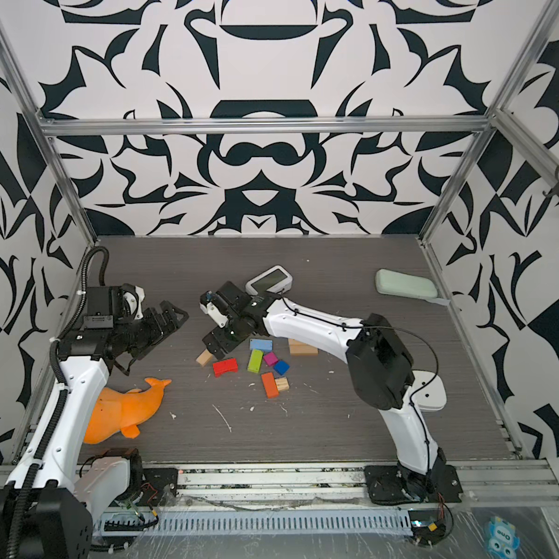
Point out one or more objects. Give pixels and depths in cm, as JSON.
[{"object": "blue cube block", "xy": [281, 366], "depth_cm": 93.0}, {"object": "lime green block", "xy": [255, 360], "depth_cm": 93.2}, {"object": "orange block", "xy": [271, 390], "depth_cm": 88.2}, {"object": "pale green case", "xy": [388, 282], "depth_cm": 108.7}, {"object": "aluminium base rail", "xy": [302, 486], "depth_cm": 76.6}, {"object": "red block", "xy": [224, 366], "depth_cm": 90.4}]
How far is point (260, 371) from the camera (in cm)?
92.1
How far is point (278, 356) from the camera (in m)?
0.950
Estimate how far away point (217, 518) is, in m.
0.719
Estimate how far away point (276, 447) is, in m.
0.810
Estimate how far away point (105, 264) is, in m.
0.690
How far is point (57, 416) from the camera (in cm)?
44.9
